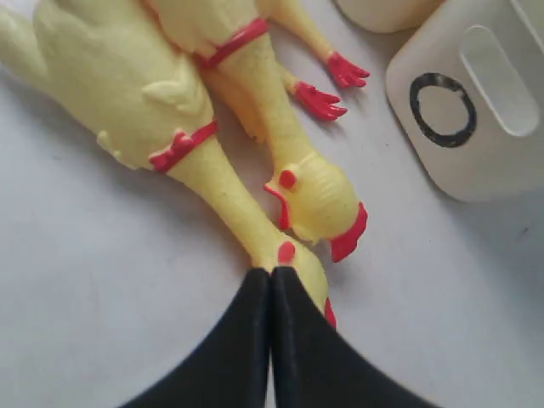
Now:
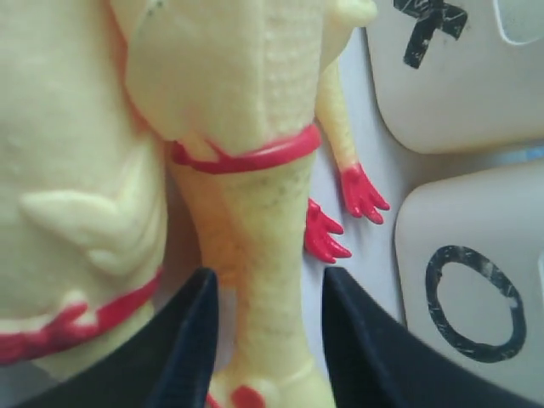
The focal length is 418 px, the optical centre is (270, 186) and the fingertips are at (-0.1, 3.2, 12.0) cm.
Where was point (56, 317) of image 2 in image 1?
[174, 141]
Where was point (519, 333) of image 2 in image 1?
[472, 111]
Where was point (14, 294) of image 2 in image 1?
[154, 137]
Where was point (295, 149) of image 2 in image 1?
[252, 31]
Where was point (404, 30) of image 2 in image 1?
out of view
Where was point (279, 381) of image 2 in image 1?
[299, 162]
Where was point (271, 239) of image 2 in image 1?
[262, 86]
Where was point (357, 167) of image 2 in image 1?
[334, 55]
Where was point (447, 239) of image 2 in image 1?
[412, 75]
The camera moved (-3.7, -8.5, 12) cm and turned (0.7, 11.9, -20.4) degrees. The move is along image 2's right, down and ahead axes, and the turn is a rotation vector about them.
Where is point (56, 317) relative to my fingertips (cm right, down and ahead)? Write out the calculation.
Match in image 1: (174, 141)
Lens distortion: small
With the camera's turn undone = (174, 141) rotated by (-0.7, -11.9, 20.4) degrees = (102, 95)
Shift in y = 95 - 317 = -222 px
Pixels from centre = 95 - 186 = -91 px
Depth = (focal length · move down - pixels from centre · move ahead) / shift = (418 · (-8.5) - (-91) · 12) / (-222) = (-3553 - (-1092)) / (-222) = -2461 / (-222) = 11.1 cm
Right of the camera = (x - centre x) · depth / focal length = (56 - 270) · 11.1 / 418 = -5.7 cm
Down from the camera = (y - centre y) · depth / focal length = (317 - 186) · 11.1 / 418 = 3.5 cm
From the fingertips = (right, down, depth) - fingertips = (-5.7, 3.5, 11.1) - (-0.1, 3.2, 12.0) = (-5.6, 0.3, -0.9) cm
Between the fingers? no
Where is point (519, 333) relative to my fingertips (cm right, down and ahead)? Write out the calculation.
Match in image 1: (472, 111)
Lens distortion: small
With the camera's turn undone = (472, 111) rotated by (-0.7, -11.9, 20.4) degrees = (386, 176)
Shift in y = 176 - 333 = -157 px
Pixels from centre = 176 - 186 = -10 px
Depth = (focal length · move down - pixels from centre · move ahead) / shift = (418 · (-8.5) - (-10) · 12) / (-157) = (-3553 - (-120)) / (-157) = -3433 / (-157) = 21.9 cm
Right of the camera ≈ 12.9 cm
Down from the camera ≈ 7.6 cm
From the fingertips = (right, down, depth) - fingertips = (12.9, 7.6, 21.9) - (-0.1, 3.2, 12.0) = (13.0, 4.4, 9.9) cm
Between the fingers? no
